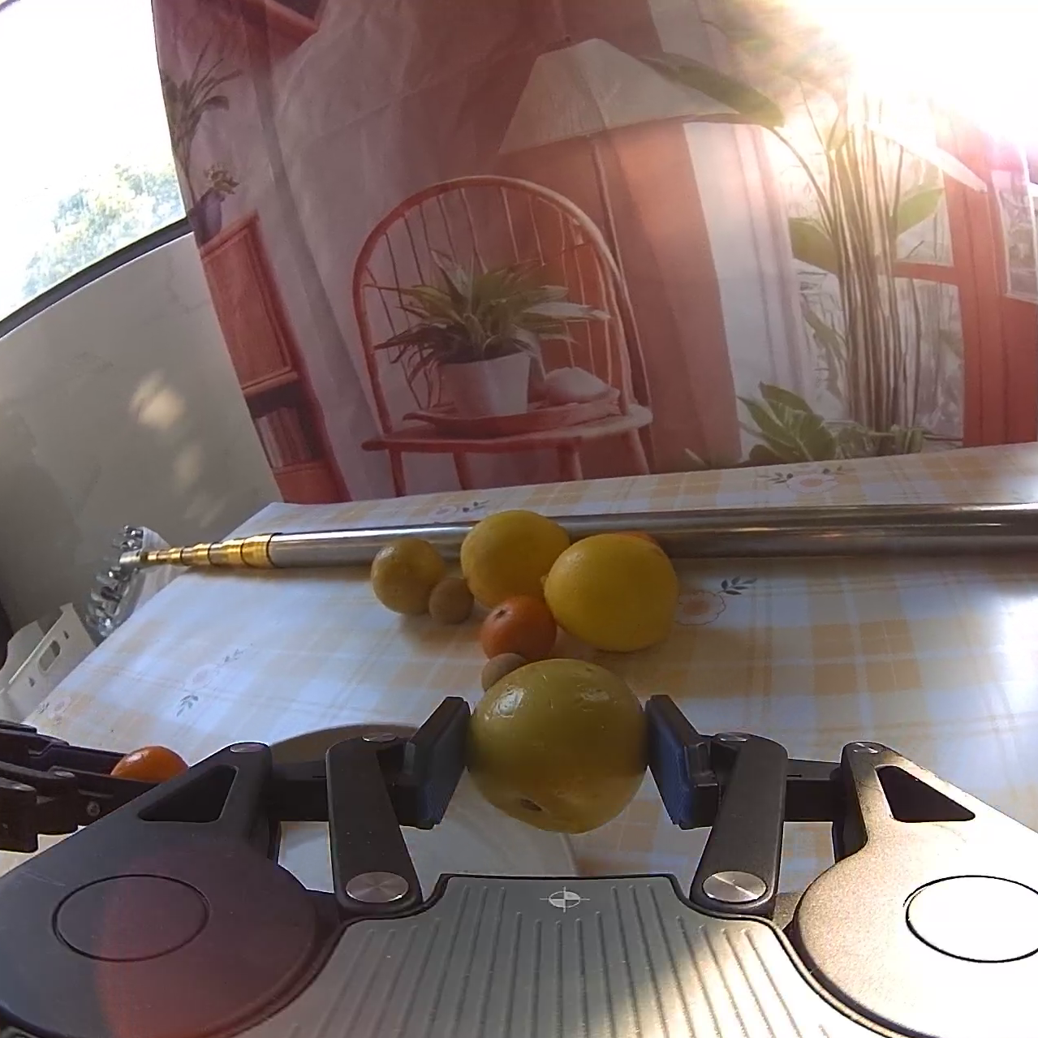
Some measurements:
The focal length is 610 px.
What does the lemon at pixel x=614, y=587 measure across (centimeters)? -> Approximately 6.2cm.
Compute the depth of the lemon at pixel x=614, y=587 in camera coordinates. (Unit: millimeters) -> 267mm from the camera.
